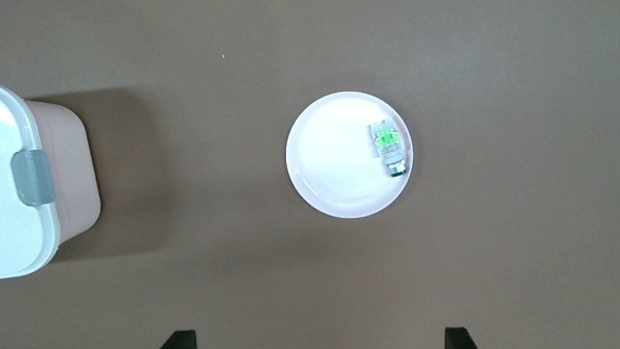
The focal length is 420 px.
Operator: Does a 10 cm opening suffice to grasp the pink plate across its width? Answer yes or no.
Robot: No.
Operator: how far is it the pink plate at x=325, y=160 to the box at x=34, y=193
In cm, please. Roughly is fine.
Robot: 36 cm or so.
Operator: In terms of distance to the camera, which is greater: the box or the pink plate?
Robot: My answer is the pink plate.
